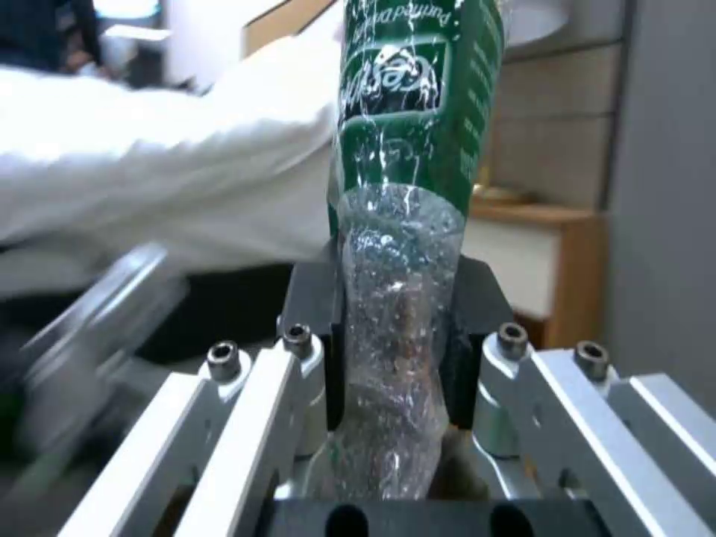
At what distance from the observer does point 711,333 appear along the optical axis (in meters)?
0.761

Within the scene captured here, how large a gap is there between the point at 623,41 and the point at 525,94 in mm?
236

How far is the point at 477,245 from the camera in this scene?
82.0cm

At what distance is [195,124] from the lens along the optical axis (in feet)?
2.042

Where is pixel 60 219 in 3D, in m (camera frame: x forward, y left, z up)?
(0.498, 0.415, 0.051)

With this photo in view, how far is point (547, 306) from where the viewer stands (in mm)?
716

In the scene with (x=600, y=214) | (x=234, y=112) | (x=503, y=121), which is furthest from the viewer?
(x=503, y=121)

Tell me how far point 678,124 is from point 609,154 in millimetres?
130

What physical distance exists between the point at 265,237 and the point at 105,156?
0.932ft

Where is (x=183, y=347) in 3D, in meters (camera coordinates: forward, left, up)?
(0.686, 0.332, -0.113)

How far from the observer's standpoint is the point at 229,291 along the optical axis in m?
0.743

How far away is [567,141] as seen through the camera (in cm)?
94.2

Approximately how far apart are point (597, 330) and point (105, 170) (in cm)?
108.8

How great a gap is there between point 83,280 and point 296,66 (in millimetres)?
558

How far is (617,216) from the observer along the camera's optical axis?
2.864ft

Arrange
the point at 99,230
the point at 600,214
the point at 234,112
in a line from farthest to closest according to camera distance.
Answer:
the point at 600,214
the point at 234,112
the point at 99,230

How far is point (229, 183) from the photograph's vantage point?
653mm

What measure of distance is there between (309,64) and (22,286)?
64.1cm

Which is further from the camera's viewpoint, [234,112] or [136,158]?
[234,112]

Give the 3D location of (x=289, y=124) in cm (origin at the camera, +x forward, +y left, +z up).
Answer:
(72.6, 13.8, 21.7)

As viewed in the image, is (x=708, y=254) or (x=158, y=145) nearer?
(x=158, y=145)

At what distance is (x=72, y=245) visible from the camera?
1.705 feet

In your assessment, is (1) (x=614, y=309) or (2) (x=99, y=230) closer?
(2) (x=99, y=230)
